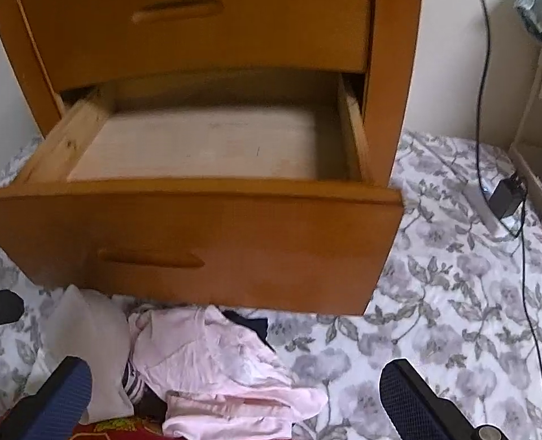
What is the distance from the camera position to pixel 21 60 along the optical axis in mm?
315

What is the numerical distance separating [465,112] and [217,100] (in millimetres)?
571

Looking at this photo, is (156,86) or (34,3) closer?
(34,3)

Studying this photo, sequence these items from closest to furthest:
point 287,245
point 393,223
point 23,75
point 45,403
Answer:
point 45,403, point 393,223, point 287,245, point 23,75

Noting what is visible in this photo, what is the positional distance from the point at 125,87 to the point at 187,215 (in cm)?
36.0

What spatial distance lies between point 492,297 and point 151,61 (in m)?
0.561

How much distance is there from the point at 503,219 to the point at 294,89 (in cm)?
41.5

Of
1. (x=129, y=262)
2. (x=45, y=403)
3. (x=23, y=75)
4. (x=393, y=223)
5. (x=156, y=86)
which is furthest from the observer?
(x=156, y=86)

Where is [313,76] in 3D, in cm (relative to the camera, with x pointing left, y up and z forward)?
(-6.3, 20.0, 45.2)

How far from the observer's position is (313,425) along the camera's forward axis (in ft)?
1.125

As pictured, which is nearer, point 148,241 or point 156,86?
point 148,241

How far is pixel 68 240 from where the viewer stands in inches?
10.43

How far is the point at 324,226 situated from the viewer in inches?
8.91

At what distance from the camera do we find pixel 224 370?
0.280 m

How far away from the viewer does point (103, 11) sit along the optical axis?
288 mm

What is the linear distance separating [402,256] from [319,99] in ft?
0.858

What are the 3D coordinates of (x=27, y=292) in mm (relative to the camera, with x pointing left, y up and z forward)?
(404, -113, 464)

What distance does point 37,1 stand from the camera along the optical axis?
0.266 meters

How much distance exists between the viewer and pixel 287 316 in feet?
1.439

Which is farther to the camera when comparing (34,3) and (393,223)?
(34,3)

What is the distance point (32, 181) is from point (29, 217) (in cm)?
10.1

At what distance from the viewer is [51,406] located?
2.80 inches

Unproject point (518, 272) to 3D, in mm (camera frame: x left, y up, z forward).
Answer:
(-422, -74, 472)
